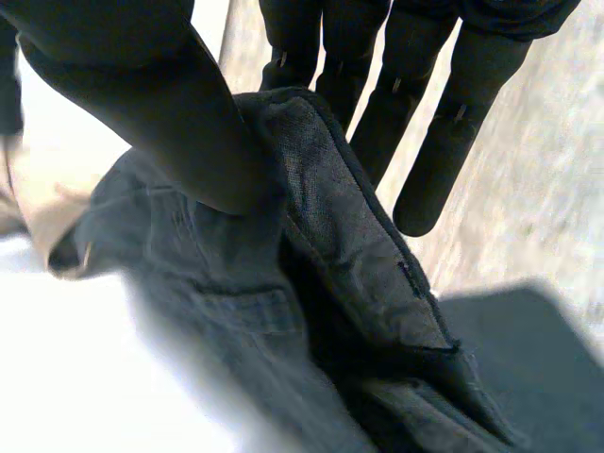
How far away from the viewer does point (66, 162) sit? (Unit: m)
0.466 metres
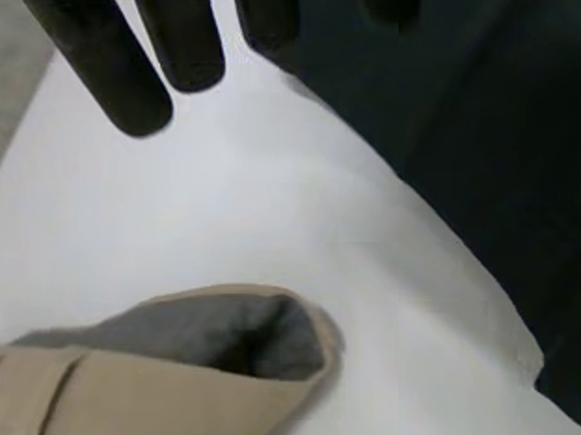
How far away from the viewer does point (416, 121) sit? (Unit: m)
0.267 metres
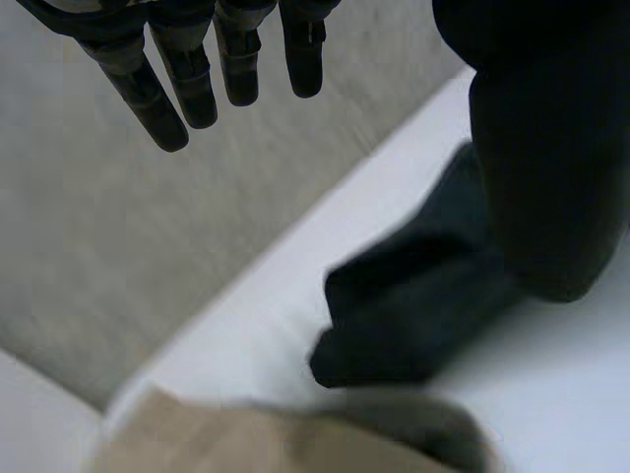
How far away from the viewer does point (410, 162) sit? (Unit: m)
0.570 metres
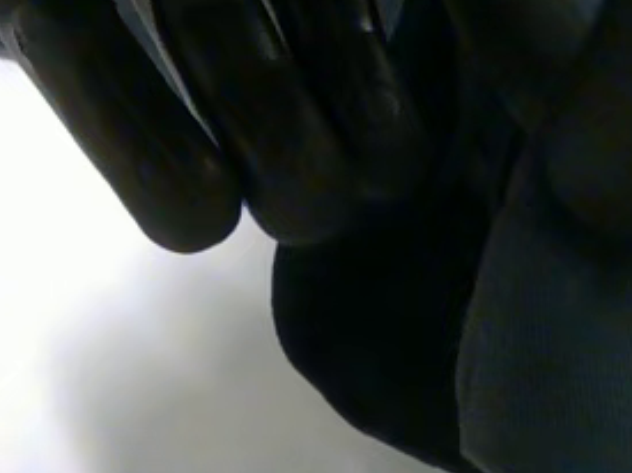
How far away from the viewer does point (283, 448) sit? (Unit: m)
0.182 metres
